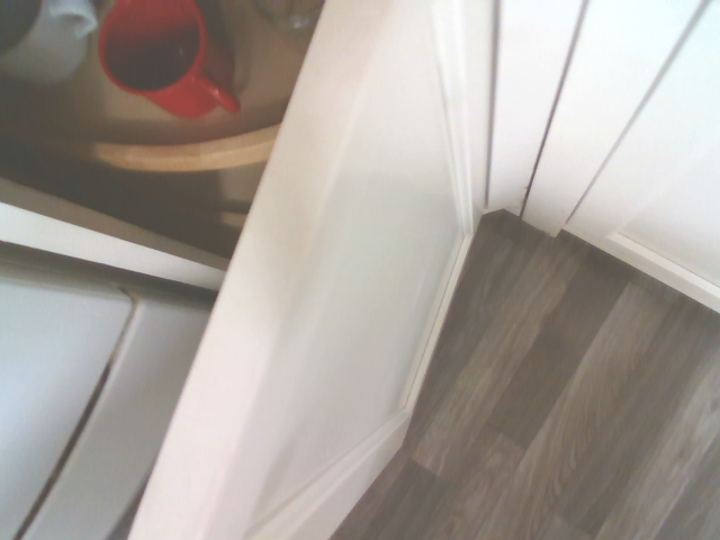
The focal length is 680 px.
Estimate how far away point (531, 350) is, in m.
0.965
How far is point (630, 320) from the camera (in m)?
0.947
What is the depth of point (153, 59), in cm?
59.6
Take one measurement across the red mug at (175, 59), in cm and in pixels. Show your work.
Real size: about 10.0 cm
Edges: (100, 59), (228, 59)
Apparent size = 228 - 100 = 128 px
